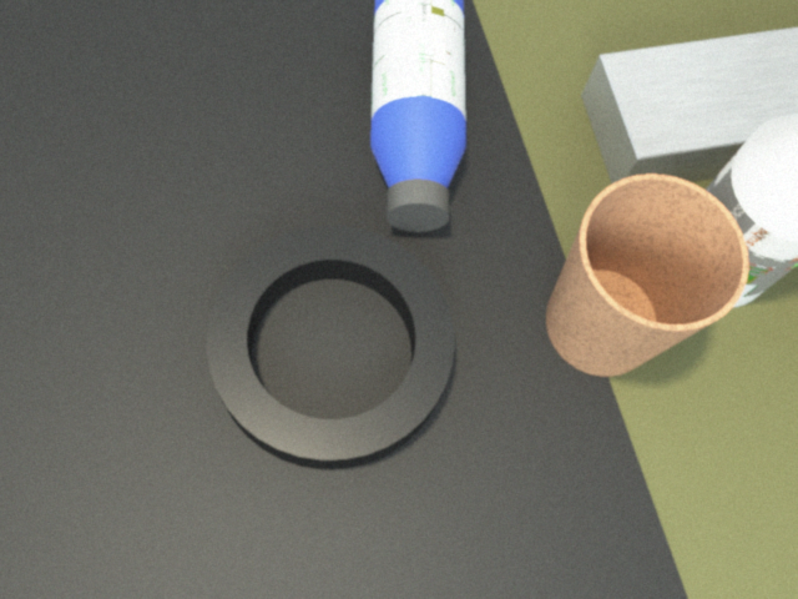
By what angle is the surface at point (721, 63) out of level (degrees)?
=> 0
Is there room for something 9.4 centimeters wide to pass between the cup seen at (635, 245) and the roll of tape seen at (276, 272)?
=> Nope
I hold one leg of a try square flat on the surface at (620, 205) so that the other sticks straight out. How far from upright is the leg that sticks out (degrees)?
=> 86
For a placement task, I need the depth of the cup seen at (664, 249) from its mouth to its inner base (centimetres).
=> 8.0
